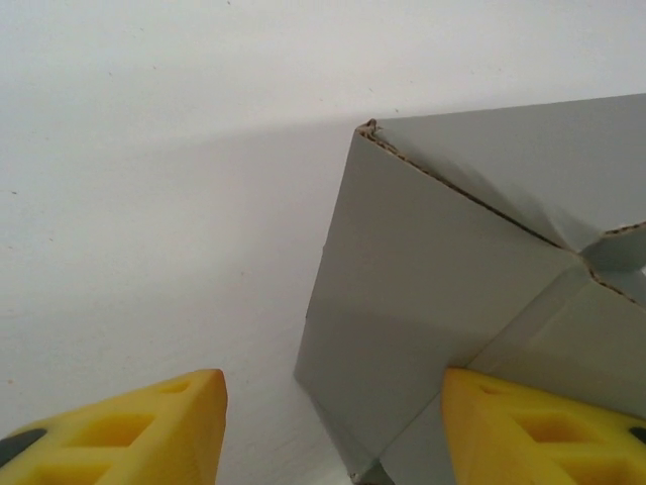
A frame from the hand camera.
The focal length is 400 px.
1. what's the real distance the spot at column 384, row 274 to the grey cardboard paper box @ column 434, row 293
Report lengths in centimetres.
1.3
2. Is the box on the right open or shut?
Open
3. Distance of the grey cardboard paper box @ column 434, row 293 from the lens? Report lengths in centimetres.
8.2
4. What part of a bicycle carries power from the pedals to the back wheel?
The chain
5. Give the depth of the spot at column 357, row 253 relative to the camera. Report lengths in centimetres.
9.3
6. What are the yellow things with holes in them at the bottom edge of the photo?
They are the fingers of the gripper.
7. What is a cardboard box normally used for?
It is normally used for storing, packing or shipping things.
